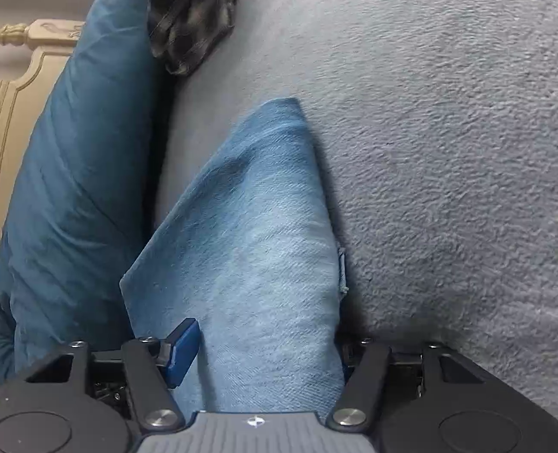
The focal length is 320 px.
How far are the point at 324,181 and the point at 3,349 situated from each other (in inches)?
37.40

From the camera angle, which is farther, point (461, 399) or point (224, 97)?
point (224, 97)

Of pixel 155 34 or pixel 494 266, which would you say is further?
pixel 155 34

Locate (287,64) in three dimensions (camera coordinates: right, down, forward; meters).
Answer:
(0.007, -0.101, 0.180)

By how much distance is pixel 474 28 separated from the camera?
7.5cm

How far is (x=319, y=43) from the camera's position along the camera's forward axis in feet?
0.499

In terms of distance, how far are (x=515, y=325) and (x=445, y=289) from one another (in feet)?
0.086

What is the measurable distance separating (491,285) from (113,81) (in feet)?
1.596

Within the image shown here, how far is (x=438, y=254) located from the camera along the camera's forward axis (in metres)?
0.090

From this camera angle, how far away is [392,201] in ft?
0.356

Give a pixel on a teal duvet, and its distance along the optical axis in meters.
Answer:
(77, 168), 0.398 meters

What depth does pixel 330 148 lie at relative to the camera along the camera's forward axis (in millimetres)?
139

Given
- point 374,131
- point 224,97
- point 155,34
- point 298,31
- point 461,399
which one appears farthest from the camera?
point 155,34

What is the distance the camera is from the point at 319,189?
12.2cm

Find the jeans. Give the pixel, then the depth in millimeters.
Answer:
[258,233], 121 millimeters

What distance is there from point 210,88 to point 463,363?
0.320 metres

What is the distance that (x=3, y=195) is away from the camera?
0.749 m

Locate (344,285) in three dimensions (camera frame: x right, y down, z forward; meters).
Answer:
(0.023, 0.020, 0.108)

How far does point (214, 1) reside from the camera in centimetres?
30.2
